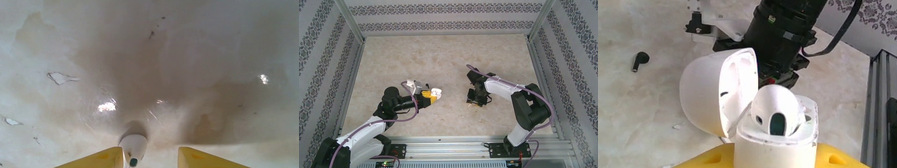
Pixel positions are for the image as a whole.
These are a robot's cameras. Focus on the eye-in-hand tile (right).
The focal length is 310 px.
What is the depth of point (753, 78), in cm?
9.6
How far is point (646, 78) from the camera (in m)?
0.375
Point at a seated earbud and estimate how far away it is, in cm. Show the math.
Location: (779, 119)
Edge pixels: (757, 92), (794, 129)
Size in pixels = √((794 − 757)² + (129 − 92)²) = 52 px
Real size ≈ 1.3 cm
Depth = focal length × real size ÷ size in pixels = 310 × 1.3 ÷ 52 = 7.8 cm
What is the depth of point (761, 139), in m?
0.069
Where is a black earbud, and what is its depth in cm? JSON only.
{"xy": [640, 61], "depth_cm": 38.6}
